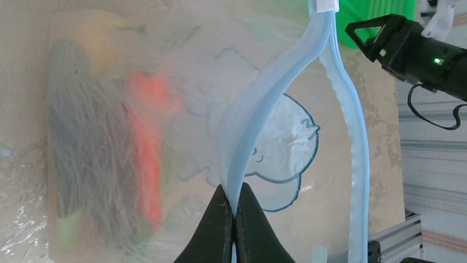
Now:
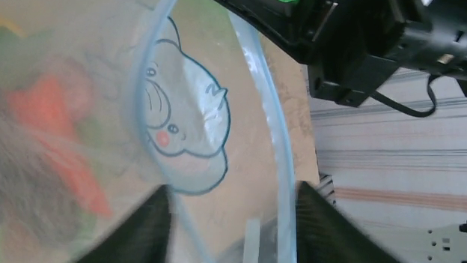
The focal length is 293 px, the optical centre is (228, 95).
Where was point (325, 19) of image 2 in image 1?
moved
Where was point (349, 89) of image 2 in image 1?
moved
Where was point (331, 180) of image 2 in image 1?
[418, 221]
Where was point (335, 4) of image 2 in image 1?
moved
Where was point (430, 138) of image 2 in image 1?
out of view
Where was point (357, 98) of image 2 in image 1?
moved
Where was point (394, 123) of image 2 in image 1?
out of view
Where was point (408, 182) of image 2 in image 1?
out of view
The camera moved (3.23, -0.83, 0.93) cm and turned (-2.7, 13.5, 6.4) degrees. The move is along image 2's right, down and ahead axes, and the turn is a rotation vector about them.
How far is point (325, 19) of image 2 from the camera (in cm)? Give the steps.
In image 1: it moved, so can't triangulate
Estimated depth ≈ 15.4 cm
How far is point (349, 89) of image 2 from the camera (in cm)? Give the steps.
In image 1: it moved, so can't triangulate
Estimated depth ≈ 15.8 cm
